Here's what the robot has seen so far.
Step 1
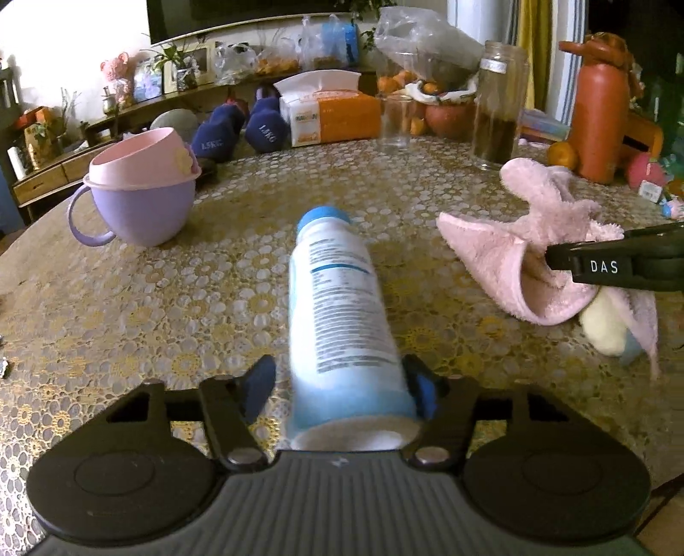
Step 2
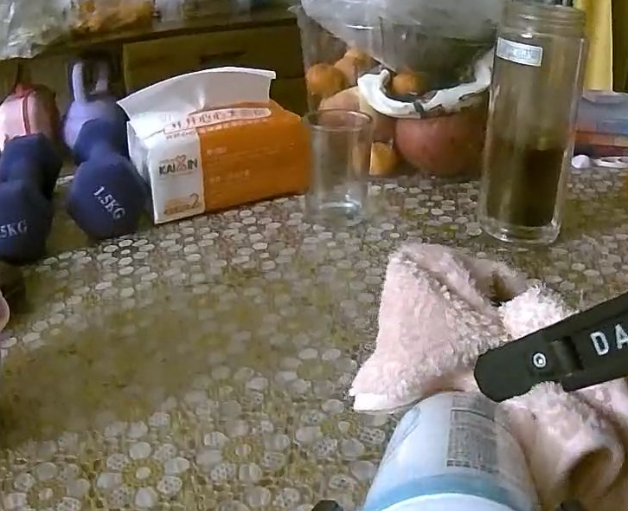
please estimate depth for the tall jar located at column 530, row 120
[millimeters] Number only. 431
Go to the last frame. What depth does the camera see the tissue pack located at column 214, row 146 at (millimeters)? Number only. 508
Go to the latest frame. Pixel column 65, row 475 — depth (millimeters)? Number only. 284
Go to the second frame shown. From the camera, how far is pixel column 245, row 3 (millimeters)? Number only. 1775
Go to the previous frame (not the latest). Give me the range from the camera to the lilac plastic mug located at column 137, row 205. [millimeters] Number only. 221
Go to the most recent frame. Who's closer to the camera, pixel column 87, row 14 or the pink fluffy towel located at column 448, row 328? pink fluffy towel located at column 448, row 328
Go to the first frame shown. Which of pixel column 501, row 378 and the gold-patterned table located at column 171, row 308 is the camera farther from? gold-patterned table located at column 171, row 308
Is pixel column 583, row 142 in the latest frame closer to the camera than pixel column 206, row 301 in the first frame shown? no
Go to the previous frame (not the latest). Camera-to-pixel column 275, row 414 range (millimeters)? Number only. 158
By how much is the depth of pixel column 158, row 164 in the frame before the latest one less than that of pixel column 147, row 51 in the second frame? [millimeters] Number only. 1386
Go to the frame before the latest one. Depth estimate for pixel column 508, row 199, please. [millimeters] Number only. 326
